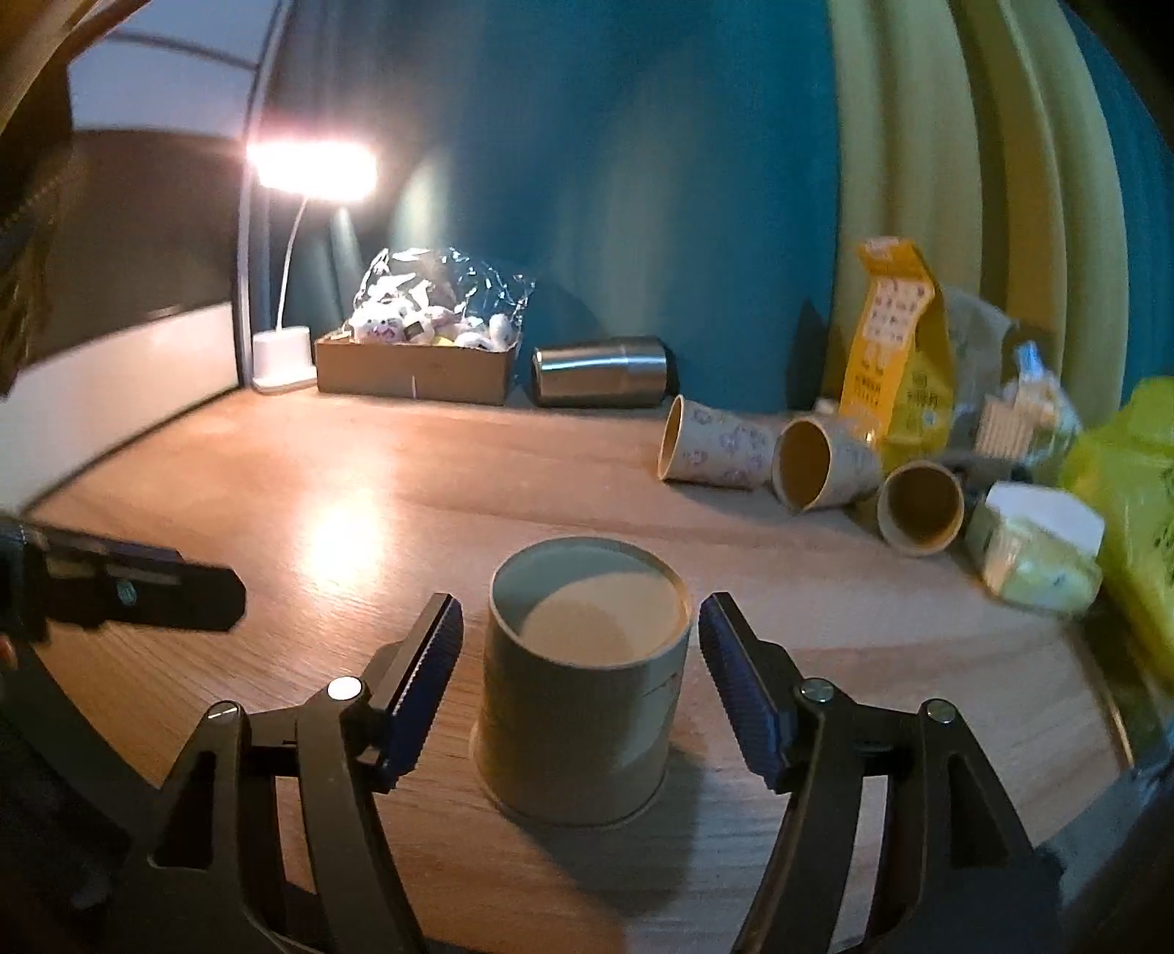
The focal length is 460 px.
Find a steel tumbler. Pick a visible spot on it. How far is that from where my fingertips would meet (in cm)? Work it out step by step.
Where the fingertips would meet: at (585, 607), depth ≈ 12.9 cm
Steel tumbler: at (602, 370), depth ≈ 51.2 cm
Ahead = object depth - fingertip depth = 51.2 - 12.9 = 38.3 cm
Right of the fingertips ≈ 2.3 cm
Down from the fingertips ≈ -16.4 cm
Straight-line distance = √(ahead² + right² + down²) = √(38.3² + 2.3² + (-16.4)²) = 41.7 cm
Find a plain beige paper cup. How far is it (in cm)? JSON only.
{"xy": [587, 682], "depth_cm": 9.5}
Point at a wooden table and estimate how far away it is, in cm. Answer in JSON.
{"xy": [330, 514], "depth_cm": 27.7}
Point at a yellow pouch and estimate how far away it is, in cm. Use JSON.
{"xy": [894, 344], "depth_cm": 39.2}
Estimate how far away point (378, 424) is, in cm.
43.5
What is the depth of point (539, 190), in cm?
50.8
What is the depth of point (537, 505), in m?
0.322
